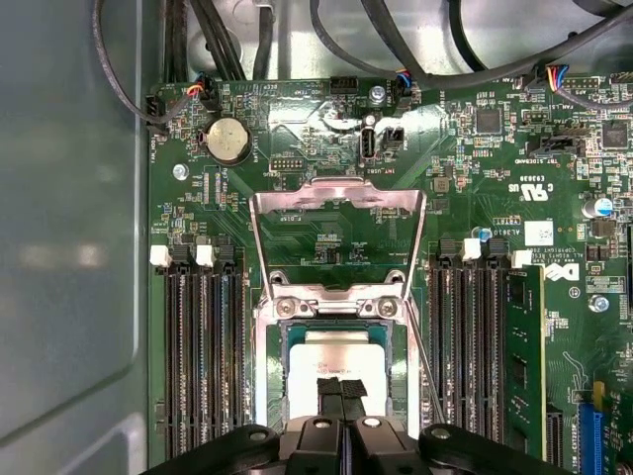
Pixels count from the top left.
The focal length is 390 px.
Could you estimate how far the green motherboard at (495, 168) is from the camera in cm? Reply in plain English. Close to 18.2 centimetres.
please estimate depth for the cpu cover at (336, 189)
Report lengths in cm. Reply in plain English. I'd estimate 17.2 centimetres.
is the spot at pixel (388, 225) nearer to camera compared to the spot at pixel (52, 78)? No
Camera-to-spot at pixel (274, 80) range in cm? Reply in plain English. That's 18.7 centimetres.
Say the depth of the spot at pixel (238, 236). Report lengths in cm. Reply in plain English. It's roughly 18.7 centimetres from the lens.
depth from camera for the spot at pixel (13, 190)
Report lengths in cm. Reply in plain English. Around 11.1 centimetres.
